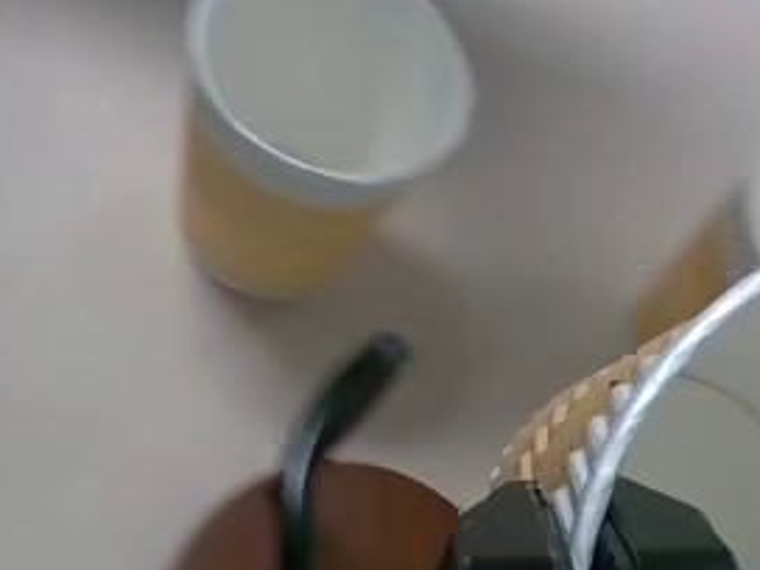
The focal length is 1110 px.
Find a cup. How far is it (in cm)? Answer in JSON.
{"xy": [331, 79], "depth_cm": 31.5}
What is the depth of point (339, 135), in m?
0.323
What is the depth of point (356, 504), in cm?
32.3
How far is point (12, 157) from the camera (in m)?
0.336
